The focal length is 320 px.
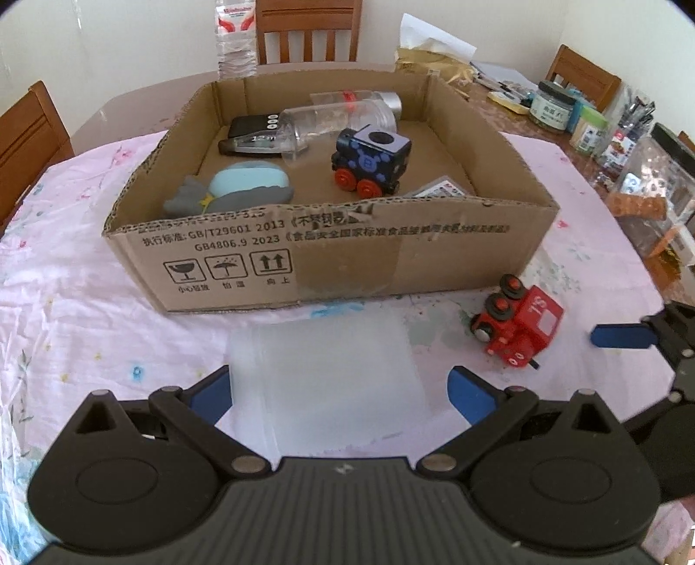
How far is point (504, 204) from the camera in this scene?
143 millimetres

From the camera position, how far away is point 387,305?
19.9 cm

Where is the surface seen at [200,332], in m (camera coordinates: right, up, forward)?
(-0.087, -0.024, 0.182)

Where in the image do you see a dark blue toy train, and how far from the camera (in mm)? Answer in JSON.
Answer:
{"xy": [372, 158], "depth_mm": 199}

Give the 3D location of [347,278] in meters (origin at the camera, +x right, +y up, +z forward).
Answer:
(0.002, 0.007, 0.177)

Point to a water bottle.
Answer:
[234, 44]

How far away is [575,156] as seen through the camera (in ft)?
1.215

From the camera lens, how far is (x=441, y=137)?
300mm

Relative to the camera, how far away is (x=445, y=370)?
0.579 ft

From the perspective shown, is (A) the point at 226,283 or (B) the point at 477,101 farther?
(B) the point at 477,101

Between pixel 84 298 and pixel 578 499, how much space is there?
0.282m

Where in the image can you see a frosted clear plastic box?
(329,373)

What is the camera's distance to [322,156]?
0.246 m

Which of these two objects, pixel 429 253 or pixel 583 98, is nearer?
pixel 429 253

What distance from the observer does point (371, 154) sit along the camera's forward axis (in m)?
0.197

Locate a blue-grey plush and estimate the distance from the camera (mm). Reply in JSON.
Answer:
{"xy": [234, 191], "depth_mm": 181}

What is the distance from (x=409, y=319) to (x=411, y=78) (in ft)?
0.890

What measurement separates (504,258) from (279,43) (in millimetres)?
1155

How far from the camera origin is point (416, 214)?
0.143 metres

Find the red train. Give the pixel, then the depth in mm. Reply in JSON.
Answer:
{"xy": [516, 326], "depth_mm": 167}

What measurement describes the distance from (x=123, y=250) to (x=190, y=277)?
0.132 feet

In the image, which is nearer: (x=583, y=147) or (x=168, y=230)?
(x=168, y=230)
